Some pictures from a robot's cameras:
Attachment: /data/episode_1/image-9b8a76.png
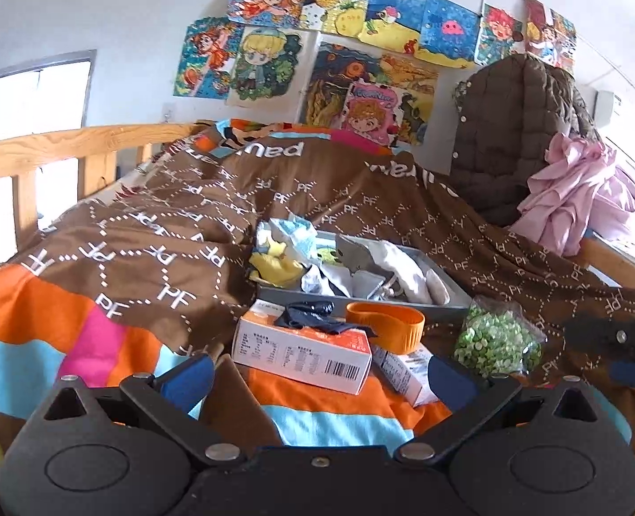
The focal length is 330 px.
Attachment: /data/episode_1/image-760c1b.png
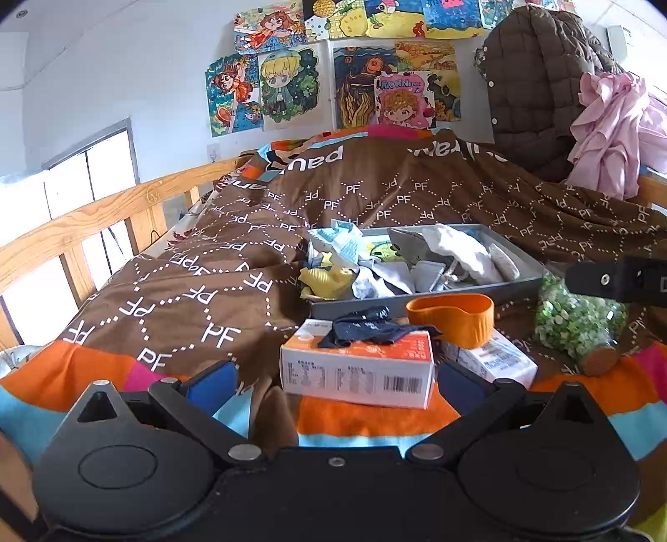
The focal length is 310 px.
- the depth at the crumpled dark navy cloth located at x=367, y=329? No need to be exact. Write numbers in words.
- twenty-nine centimetres
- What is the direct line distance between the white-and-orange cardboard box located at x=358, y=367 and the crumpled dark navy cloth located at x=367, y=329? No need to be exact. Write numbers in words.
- five centimetres
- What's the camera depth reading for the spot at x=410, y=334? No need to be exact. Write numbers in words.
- twenty-eight centimetres
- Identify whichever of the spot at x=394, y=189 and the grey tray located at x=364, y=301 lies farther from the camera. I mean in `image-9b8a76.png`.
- the spot at x=394, y=189
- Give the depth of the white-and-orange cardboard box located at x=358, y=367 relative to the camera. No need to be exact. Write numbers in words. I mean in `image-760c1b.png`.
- twenty-five centimetres
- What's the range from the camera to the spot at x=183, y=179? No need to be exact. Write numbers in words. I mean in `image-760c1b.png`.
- seventy centimetres
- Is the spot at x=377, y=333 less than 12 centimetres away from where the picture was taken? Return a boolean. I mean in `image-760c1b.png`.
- false
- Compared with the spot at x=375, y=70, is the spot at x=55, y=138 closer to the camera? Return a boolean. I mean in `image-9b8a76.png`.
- true
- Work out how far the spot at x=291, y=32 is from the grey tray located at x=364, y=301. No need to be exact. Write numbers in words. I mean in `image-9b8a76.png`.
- one hundred twenty-three centimetres
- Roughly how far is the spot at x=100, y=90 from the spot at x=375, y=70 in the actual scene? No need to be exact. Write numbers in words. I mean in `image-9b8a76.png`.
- one hundred twenty-five centimetres
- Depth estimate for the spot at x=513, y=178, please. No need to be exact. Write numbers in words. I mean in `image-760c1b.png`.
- sixty-five centimetres
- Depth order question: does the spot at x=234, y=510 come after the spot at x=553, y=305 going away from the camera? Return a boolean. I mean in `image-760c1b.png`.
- false
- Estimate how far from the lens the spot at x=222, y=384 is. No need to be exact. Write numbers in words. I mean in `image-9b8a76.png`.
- twenty-six centimetres
